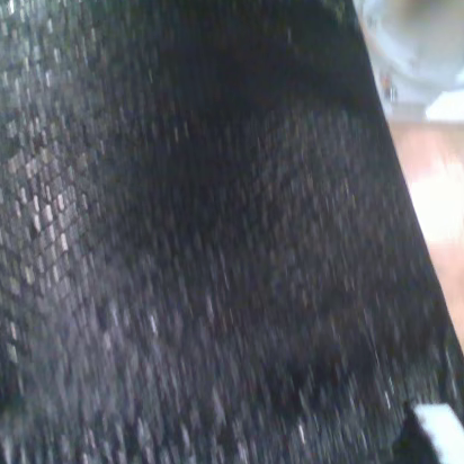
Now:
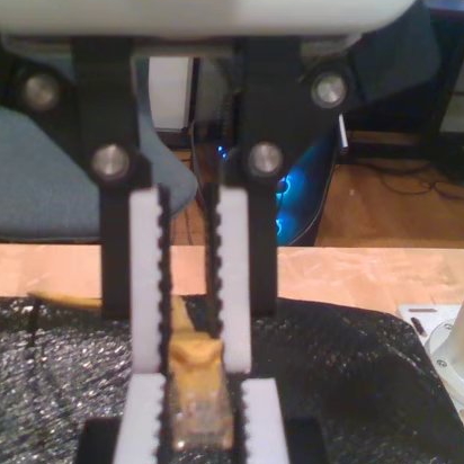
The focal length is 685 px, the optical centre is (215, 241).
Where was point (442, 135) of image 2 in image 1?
out of view
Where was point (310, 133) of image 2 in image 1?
out of view
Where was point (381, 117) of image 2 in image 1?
out of view
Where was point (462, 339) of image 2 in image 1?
out of view
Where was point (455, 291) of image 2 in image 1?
out of view
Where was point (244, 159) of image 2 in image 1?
out of view
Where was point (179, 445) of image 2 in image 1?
moved
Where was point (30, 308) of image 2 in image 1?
out of view
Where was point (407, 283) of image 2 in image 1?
out of view
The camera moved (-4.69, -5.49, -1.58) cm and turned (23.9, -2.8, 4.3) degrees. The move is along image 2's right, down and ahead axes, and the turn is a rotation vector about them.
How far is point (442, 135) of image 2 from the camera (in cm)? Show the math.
Same point in image 1: out of view, so can't triangulate
Depth by eye: about 238.5 cm
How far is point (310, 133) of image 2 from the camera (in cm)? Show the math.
Same point in image 1: out of view, so can't triangulate
Depth by eye: about 14.1 cm
